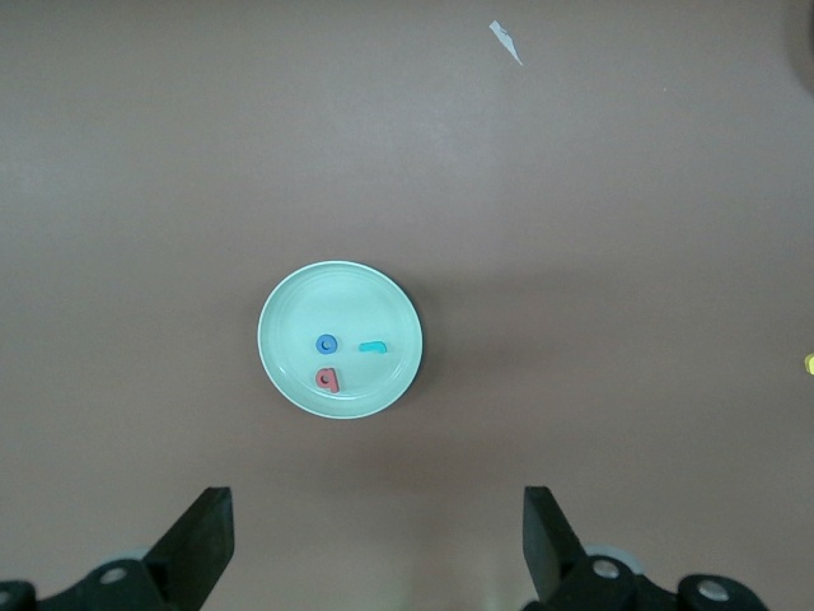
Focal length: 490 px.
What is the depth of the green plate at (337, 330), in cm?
59.2
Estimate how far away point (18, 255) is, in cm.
60.7
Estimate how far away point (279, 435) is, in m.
0.652
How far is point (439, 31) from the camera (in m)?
0.531
